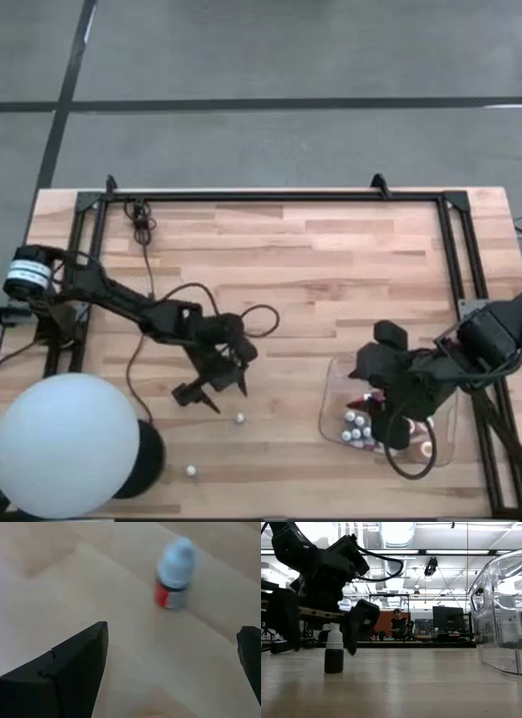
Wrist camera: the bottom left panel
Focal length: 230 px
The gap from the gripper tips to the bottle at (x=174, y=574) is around 2.8 centimetres.
